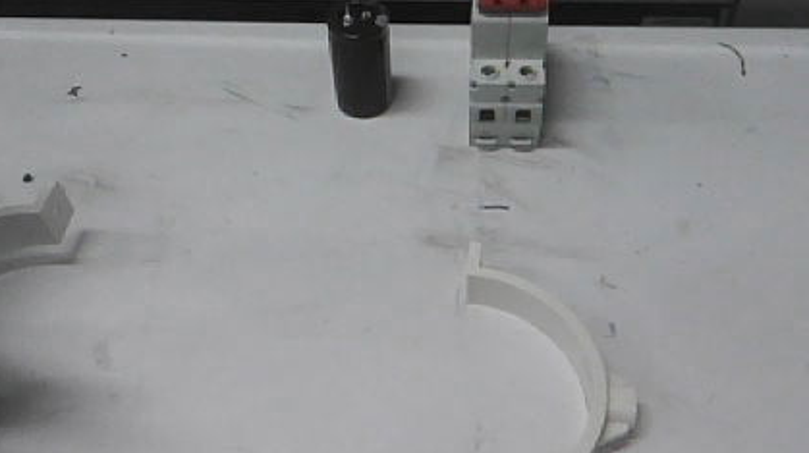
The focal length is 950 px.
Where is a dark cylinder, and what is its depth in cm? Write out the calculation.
Pixel: (360, 20)
Edge pixels: (359, 0), (359, 116)
Apparent size = 116 - 0 = 116 px
Actual size: about 5.6 cm
Distance from the camera = focal length * actual size / apparent size = 950 * 5.6 / 116 = 45.9 cm
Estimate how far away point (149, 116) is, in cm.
50.0
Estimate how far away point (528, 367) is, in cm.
40.9
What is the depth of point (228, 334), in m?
0.42
